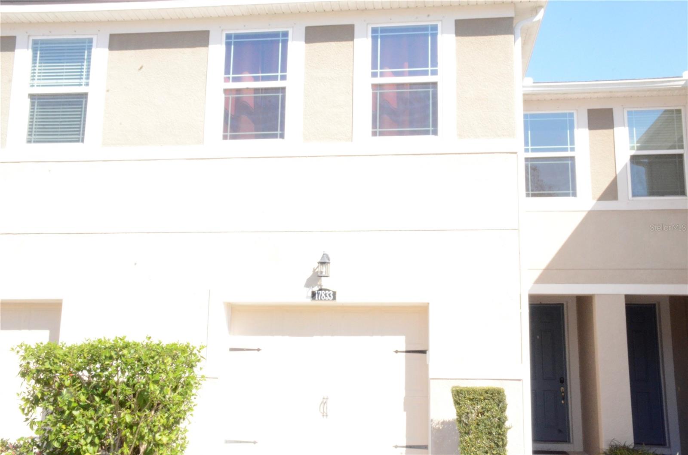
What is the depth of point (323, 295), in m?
8.785
